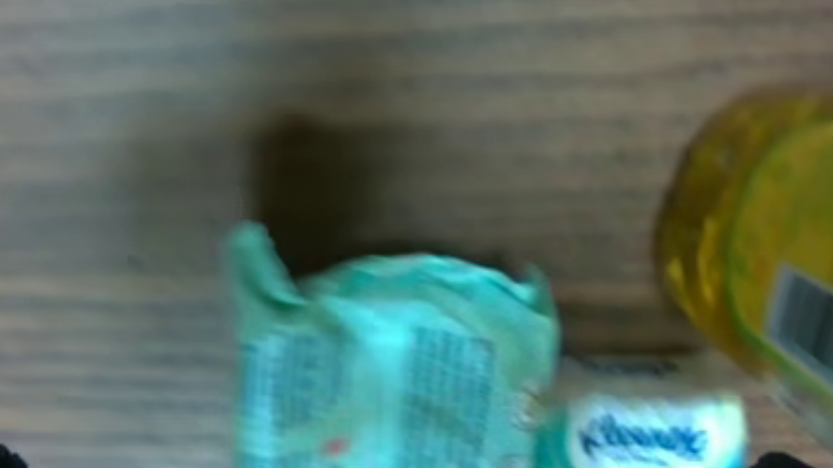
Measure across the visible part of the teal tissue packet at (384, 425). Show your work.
Physical size ≈ 6.2 cm
Opposite edges: (240, 424), (535, 427)
Size in the image = √((535 - 240)² + (427 - 424)²) = 295 px
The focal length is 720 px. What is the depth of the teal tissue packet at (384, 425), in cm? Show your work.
Distance = focal length × physical size / size in the image = 720 × 6.2 / 295 = 15.1 cm
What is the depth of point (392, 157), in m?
0.162
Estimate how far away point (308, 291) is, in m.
0.137
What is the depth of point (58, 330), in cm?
16.5
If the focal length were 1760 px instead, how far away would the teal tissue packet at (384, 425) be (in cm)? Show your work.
Distance = focal length × physical size / size in the image = 1760 × 6.2 / 295 = 37.0 cm
